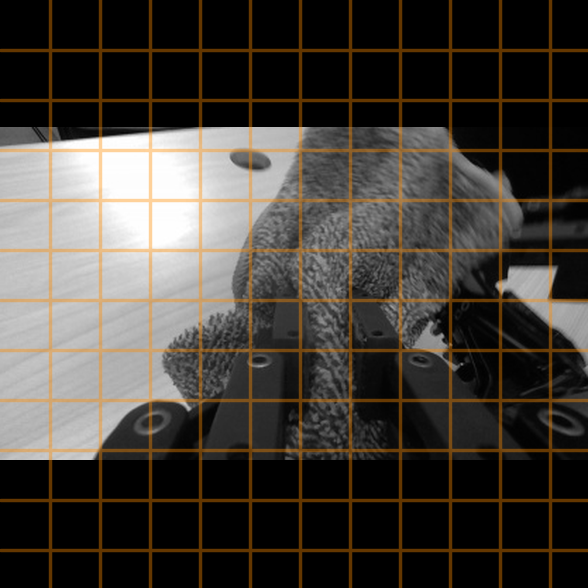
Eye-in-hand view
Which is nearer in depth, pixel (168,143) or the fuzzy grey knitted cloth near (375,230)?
the fuzzy grey knitted cloth near (375,230)
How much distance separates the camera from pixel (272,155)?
about 38 cm
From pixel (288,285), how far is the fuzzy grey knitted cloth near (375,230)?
about 3 cm
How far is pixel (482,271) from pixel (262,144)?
about 35 cm
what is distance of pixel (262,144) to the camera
about 40 cm
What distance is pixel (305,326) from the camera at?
about 8 cm
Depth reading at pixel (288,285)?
about 10 cm
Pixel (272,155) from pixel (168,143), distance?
about 12 cm
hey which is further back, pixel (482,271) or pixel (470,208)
pixel (482,271)
